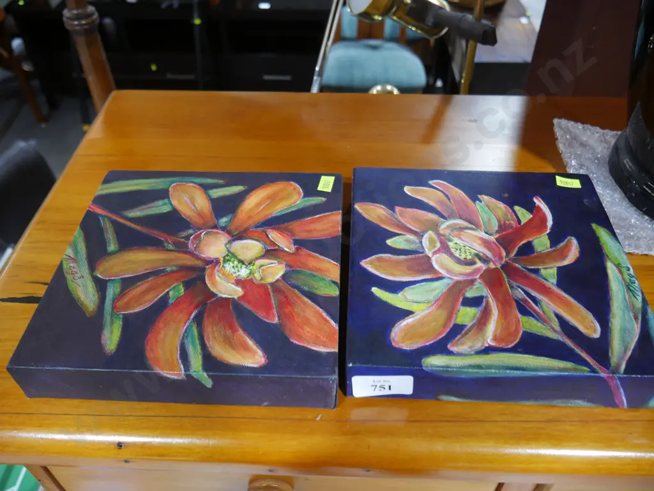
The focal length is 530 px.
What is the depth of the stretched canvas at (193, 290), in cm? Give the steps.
Edge pixels: (6, 365), (338, 365)
True size ≈ 25.4 cm
Apparent size = 338 − 6 = 332 px
Depth = focal length × true size / apparent size = 530 × 25.4 / 332 = 40.5 cm
